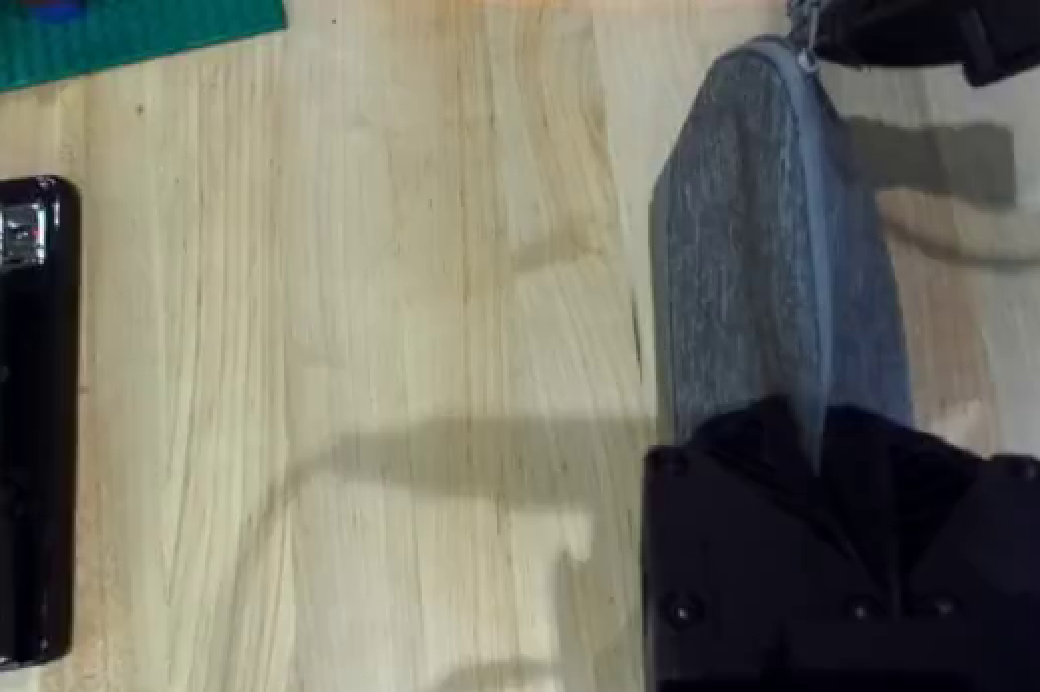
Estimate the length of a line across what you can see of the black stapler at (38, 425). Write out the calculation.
Actual size ≈ 18.3 cm
Edge pixels: (38, 175), (38, 665)
Apparent size = 665 - 175 = 490 px
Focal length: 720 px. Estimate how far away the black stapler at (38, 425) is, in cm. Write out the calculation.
Distance = focal length * actual size / apparent size = 720 * 18.3 / 490 = 26.9 cm
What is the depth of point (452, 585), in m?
0.27
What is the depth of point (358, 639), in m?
0.26
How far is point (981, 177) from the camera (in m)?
0.30
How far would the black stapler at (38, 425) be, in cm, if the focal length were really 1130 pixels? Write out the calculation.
Distance = focal length * actual size / apparent size = 1130 * 18.3 / 490 = 42.2 cm
